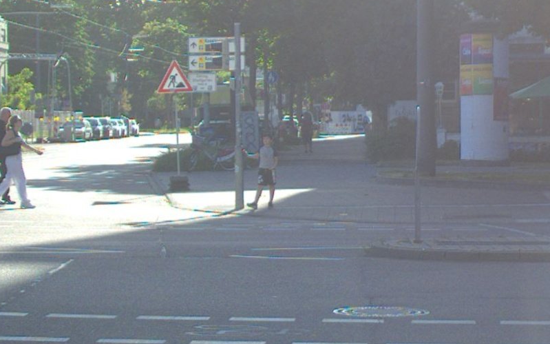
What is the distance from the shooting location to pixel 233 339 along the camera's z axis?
55.7 ft

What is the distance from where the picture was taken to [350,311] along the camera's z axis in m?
19.0

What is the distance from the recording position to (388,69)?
7269 cm

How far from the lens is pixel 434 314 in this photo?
1883 cm
